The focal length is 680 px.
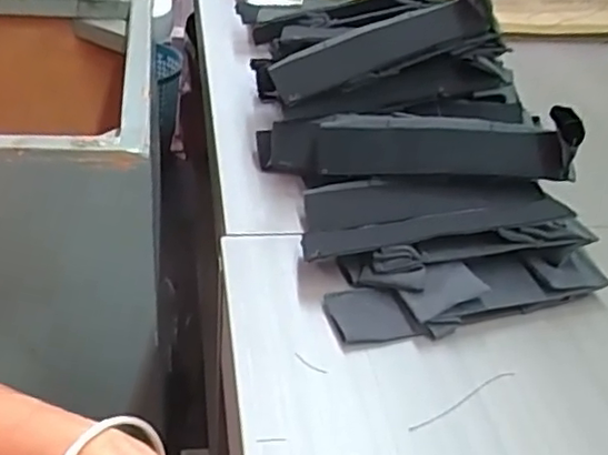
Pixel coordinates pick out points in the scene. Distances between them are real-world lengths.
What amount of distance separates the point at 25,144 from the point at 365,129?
295mm

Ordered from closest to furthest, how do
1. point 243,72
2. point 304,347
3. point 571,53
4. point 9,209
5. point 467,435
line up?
point 467,435 → point 304,347 → point 9,209 → point 243,72 → point 571,53

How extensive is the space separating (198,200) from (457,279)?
4.248 ft

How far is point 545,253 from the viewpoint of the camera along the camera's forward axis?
47.3cm

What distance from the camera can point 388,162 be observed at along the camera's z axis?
52.9cm

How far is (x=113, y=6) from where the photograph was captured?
35.55 inches

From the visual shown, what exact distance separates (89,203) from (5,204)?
0.073 meters

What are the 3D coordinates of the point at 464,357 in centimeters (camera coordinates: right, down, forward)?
(10.1, 8.2, 42.9)

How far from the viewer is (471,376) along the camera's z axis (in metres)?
0.418

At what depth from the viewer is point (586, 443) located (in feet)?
1.280

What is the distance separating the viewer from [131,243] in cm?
63.3

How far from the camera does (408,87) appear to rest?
1.857ft

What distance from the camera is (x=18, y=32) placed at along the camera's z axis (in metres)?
0.928

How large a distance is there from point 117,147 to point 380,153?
241 mm

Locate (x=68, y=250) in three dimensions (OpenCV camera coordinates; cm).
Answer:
(-21.9, 2.1, 63.0)

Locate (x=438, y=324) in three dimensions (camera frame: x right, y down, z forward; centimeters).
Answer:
(8.6, 6.3, 43.8)

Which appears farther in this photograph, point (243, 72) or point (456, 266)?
point (243, 72)

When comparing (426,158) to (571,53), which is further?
(571,53)

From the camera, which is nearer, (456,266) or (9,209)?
(456,266)

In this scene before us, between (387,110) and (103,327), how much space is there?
0.354m

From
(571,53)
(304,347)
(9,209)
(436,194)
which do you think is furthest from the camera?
(571,53)

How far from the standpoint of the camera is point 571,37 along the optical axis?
88.9cm

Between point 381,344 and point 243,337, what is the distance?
8.8 cm
